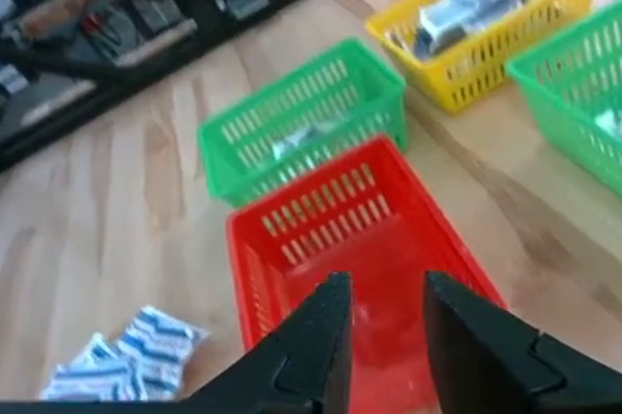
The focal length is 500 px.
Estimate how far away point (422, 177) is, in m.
0.355
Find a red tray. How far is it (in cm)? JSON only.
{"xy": [354, 220], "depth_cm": 33.1}
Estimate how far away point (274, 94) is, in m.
0.419
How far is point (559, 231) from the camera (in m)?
0.281
